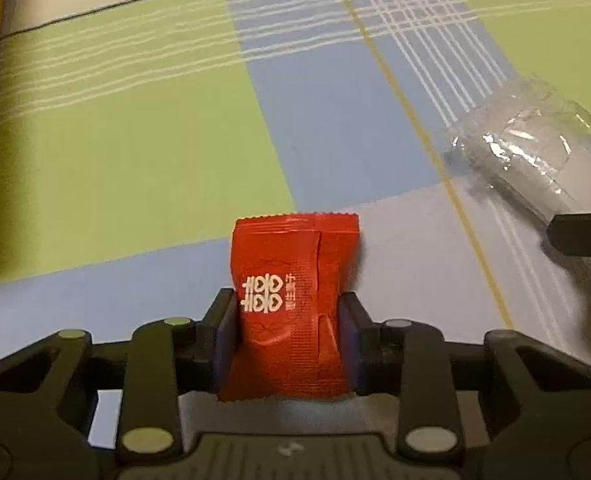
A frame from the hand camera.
**Is the spot at pixel [110, 371] out past 4 cm from the camera? True or false?**
true

**How far is the spot at pixel [403, 233] from where the picture was taken?**
20.5 cm

**So how far is the spot at pixel [121, 318] from the spot at pixel [403, 233]?**
12.4 cm

